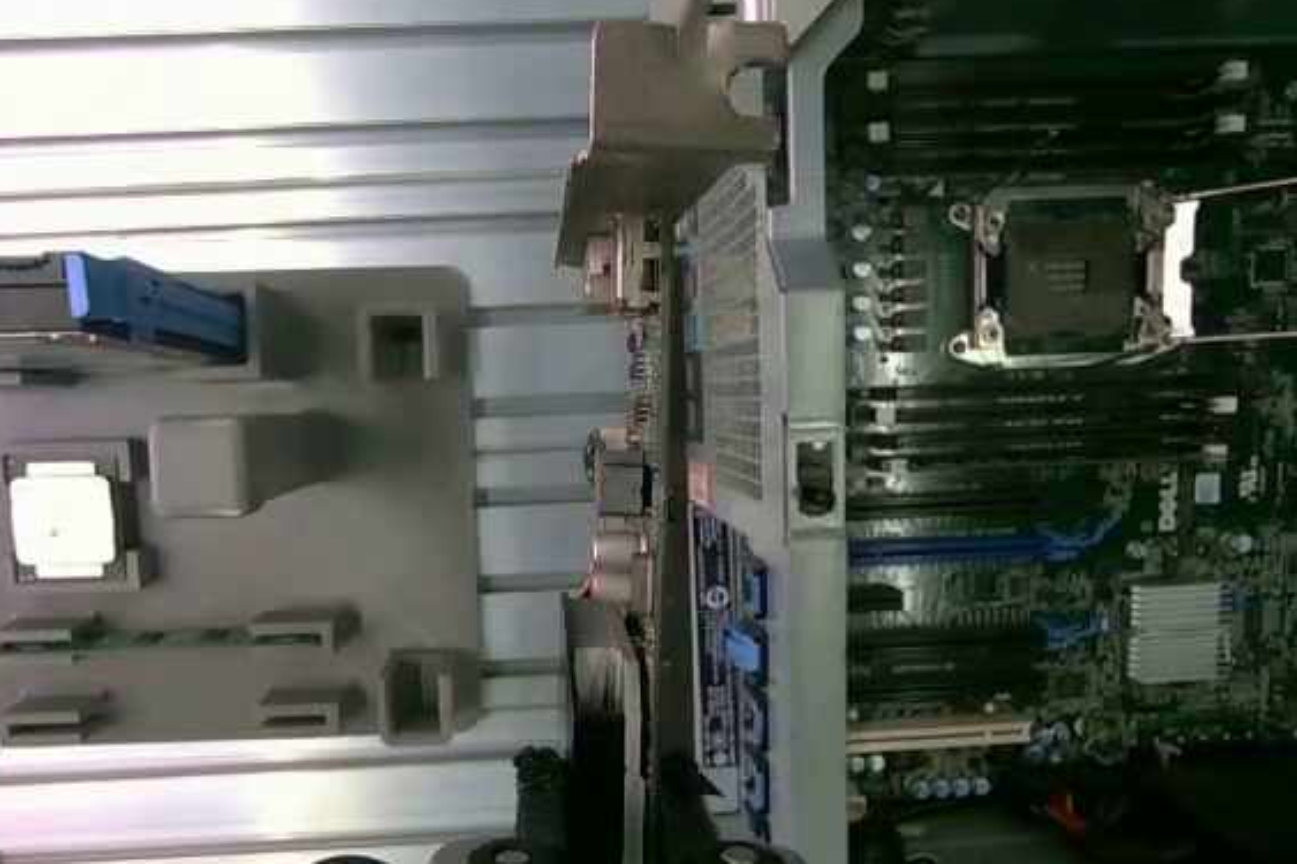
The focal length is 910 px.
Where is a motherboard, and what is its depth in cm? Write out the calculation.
Location: (1067, 236)
Edges: (1066, 58), (1066, 763)
Apparent span = 763 - 58 = 705 px
Real span ≈ 30.7 cm
Distance from the camera = focal length × real span / apparent span = 910 × 30.7 / 705 = 39.6 cm
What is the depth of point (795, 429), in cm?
24.1
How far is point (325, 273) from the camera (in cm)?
39.2
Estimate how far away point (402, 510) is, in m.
0.406
